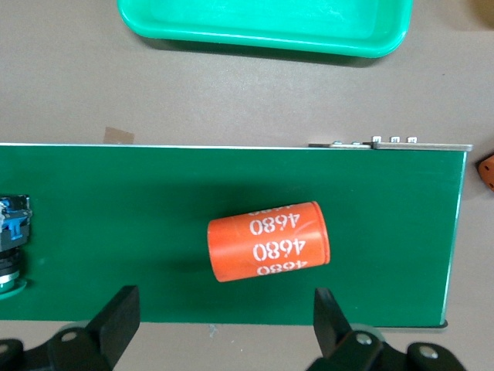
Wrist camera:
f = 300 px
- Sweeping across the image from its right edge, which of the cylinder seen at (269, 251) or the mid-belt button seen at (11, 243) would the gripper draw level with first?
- the cylinder
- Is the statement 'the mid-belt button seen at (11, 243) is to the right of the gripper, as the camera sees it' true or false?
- false
